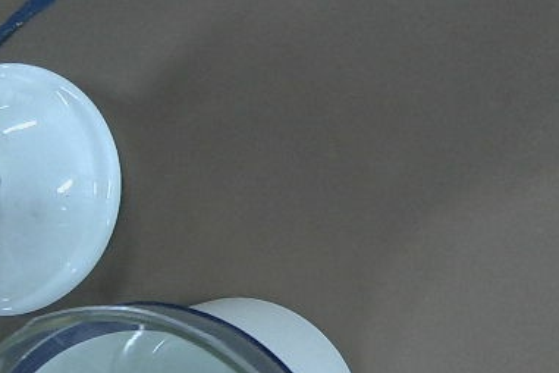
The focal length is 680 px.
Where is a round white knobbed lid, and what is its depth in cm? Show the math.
Position in the image: (6, 187)
Edge pixels: (5, 63), (5, 314)
Size in the image = 314 − 63 = 251 px
Actual size ≈ 10.4 cm
Depth = focal length × actual size ÷ size in the image = 680 × 10.4 ÷ 251 = 28.2 cm
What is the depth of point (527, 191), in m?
0.256
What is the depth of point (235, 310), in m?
0.257
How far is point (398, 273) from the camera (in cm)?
26.3
